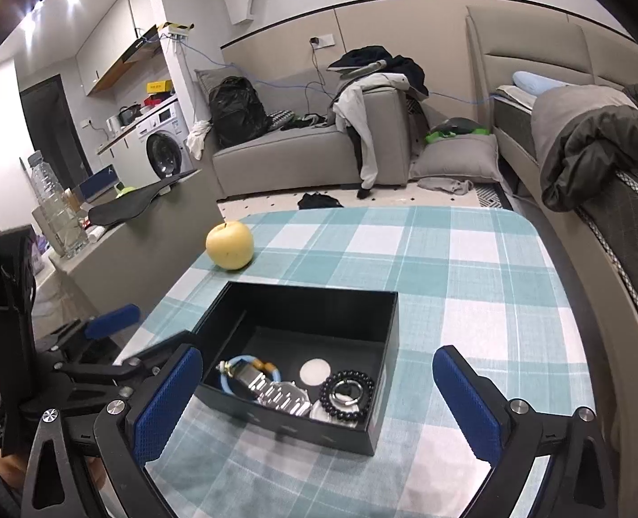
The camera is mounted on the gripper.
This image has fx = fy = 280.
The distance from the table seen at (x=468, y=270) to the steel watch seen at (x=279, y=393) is 261 mm.
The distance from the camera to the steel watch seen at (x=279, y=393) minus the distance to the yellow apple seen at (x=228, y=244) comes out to -170 mm.
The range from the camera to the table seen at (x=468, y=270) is 310 mm.
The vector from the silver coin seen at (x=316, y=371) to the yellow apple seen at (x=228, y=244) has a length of 229 mm.
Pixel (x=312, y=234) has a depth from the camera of 461 mm.
